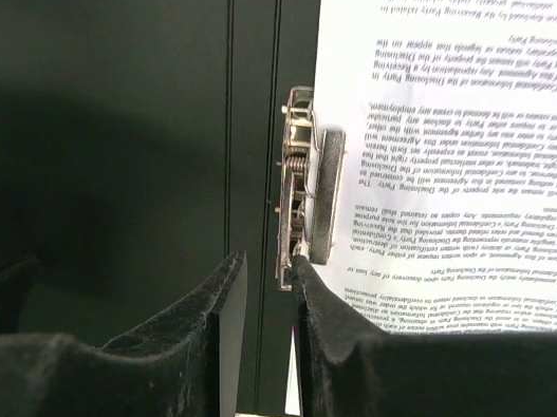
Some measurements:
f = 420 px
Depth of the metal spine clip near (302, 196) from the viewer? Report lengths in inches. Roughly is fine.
8
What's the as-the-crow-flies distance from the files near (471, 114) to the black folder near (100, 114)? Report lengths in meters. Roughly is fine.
0.17
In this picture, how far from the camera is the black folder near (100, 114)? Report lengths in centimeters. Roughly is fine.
19
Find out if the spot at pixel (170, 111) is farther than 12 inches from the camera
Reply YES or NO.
NO
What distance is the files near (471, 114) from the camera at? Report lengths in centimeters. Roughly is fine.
17
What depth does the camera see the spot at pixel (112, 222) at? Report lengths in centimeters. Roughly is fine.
21
